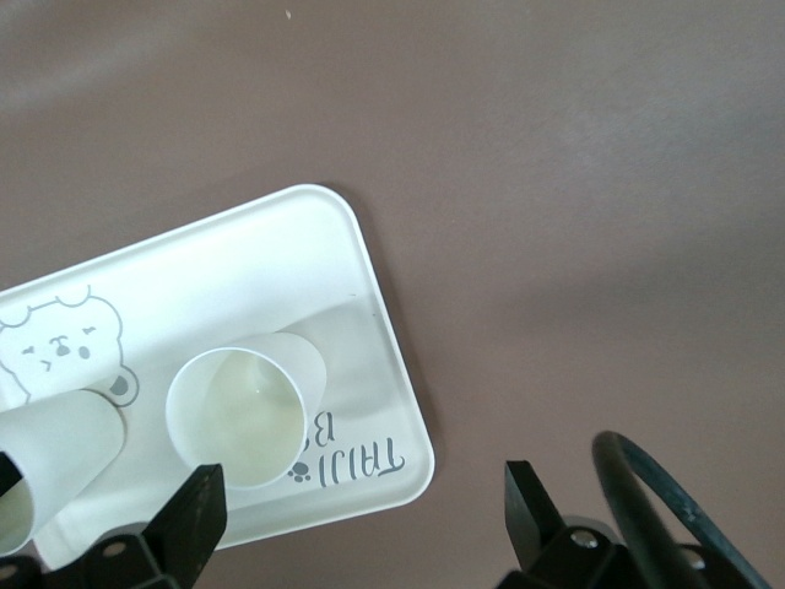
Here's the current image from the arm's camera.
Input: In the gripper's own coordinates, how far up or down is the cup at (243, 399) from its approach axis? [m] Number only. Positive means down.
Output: 0.026
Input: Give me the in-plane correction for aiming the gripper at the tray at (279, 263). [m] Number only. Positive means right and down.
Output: (-0.065, -0.064)
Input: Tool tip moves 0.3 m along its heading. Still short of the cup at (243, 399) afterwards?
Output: No
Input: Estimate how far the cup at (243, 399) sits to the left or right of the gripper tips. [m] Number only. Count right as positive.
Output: -0.089
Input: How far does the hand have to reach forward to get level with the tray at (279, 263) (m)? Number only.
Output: 0.159
